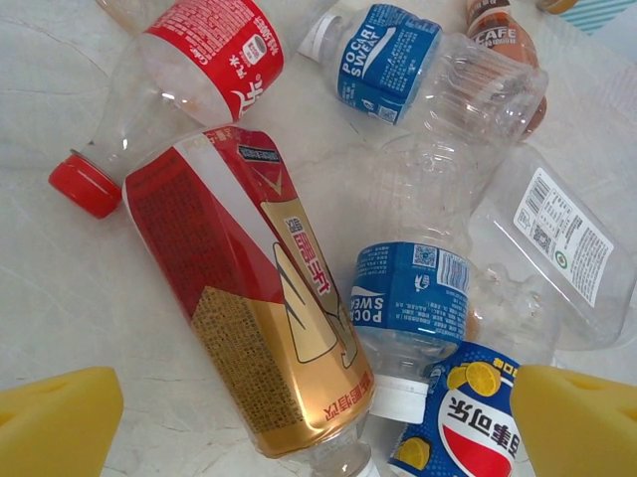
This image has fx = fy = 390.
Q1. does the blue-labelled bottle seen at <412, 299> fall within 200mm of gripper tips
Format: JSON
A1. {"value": true}

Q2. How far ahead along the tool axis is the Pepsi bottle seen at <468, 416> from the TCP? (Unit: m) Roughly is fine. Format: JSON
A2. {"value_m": 0.07}

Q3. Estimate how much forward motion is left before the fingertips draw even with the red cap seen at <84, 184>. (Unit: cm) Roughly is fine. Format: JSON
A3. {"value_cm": 10}

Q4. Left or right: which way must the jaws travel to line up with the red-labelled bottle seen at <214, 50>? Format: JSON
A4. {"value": "left"}

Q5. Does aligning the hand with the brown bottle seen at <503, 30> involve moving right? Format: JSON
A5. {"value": true}

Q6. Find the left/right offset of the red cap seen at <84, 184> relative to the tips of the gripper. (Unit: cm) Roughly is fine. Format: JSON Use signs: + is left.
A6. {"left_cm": 10}

